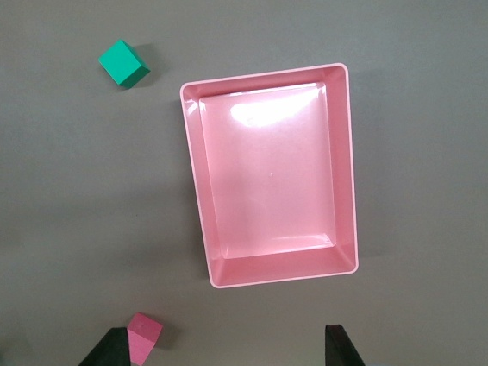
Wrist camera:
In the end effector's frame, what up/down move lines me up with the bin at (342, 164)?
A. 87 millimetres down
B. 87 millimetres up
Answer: B
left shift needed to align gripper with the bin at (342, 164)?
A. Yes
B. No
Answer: B
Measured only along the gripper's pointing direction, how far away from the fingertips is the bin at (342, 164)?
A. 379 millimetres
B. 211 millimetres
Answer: A
